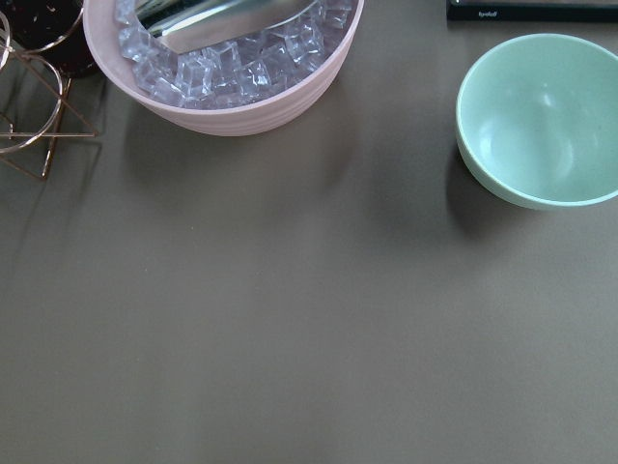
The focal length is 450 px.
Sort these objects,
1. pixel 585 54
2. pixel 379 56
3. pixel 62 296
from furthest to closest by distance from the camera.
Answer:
1. pixel 379 56
2. pixel 62 296
3. pixel 585 54

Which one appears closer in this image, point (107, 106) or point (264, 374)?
point (264, 374)

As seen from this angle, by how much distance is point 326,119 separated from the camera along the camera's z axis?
385 millimetres

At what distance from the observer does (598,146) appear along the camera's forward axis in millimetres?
336

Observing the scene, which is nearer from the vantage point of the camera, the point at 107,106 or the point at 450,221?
the point at 450,221

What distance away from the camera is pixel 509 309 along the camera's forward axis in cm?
33.2

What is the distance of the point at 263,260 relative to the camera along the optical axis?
1.166ft

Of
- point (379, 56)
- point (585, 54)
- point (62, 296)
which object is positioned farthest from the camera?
point (379, 56)

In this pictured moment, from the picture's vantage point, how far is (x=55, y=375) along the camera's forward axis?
1.123ft

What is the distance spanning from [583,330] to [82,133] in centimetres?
43.8

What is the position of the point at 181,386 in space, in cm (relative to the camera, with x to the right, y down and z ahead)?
(-9.6, 11.6, 33.3)

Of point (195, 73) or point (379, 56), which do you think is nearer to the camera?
point (195, 73)

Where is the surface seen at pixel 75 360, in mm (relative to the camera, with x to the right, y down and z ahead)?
(-181, 100, 344)

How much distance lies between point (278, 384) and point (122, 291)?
0.14 m

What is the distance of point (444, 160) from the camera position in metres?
0.37

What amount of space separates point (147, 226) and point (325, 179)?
153mm

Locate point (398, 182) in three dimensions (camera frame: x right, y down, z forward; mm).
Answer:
(72, -40, 365)

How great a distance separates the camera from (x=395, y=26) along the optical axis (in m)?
0.41

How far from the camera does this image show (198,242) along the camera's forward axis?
36.3cm

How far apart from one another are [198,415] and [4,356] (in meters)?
0.16

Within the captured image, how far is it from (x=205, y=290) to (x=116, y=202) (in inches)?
4.37

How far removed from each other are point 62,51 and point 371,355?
14.14 inches

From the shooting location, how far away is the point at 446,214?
1.165 ft
